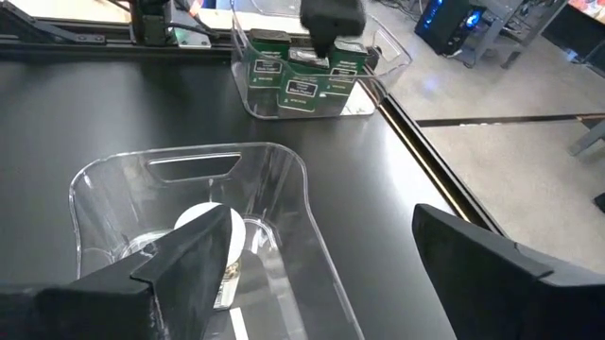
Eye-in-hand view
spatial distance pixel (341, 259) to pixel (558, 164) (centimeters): 261.9
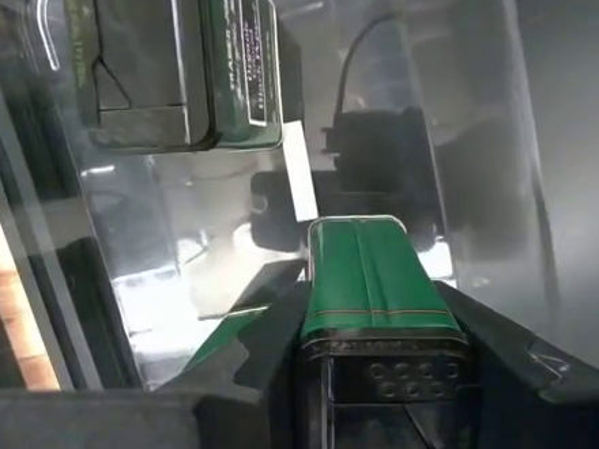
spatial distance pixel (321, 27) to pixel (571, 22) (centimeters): 9.6
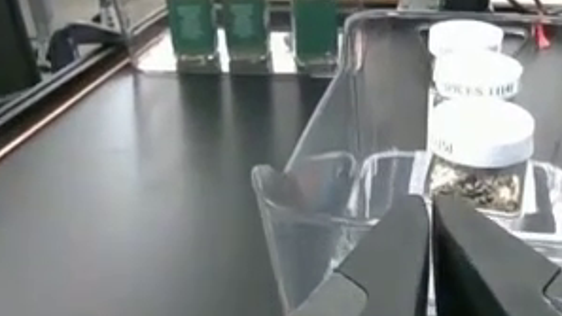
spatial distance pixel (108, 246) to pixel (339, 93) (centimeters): 16.3
